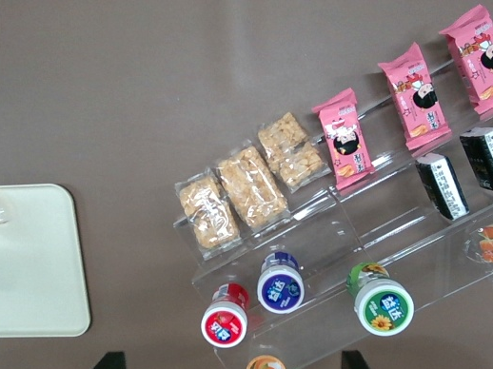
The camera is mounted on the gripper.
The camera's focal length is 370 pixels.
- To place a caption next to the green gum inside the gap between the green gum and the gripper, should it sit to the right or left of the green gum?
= left
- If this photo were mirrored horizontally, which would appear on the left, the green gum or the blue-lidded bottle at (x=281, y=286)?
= the green gum
